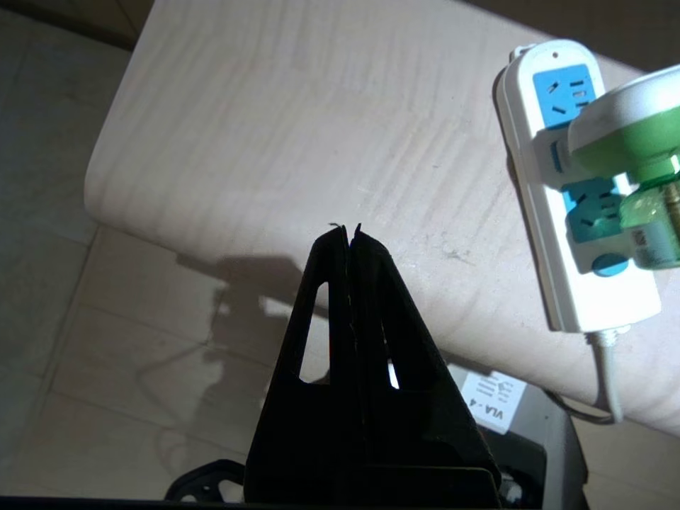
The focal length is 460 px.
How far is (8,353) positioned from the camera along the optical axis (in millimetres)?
979

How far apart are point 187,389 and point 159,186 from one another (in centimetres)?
82.7

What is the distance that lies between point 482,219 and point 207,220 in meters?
0.167

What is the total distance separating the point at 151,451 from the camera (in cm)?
99.1

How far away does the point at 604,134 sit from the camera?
0.210 metres

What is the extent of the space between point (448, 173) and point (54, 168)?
3.248 ft

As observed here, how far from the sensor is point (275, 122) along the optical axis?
0.916 feet

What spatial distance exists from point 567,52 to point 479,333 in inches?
6.86

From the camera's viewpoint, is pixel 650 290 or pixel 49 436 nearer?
pixel 650 290

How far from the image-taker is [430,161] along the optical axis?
0.945ft

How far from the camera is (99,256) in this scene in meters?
0.992

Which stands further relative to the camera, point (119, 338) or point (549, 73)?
point (119, 338)

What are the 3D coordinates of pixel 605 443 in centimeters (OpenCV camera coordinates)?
(56.1, 40.2, 101.2)

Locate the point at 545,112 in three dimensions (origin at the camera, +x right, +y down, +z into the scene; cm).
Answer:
(11.8, -8.2, 27.7)

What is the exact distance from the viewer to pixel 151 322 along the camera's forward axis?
3.275 ft

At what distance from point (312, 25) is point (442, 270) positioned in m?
0.171

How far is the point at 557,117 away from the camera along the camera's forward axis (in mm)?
276

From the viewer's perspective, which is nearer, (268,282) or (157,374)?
(268,282)

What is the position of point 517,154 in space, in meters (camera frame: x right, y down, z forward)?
(0.107, -0.061, 0.290)

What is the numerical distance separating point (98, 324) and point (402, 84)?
93.5cm

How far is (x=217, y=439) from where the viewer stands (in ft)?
3.258
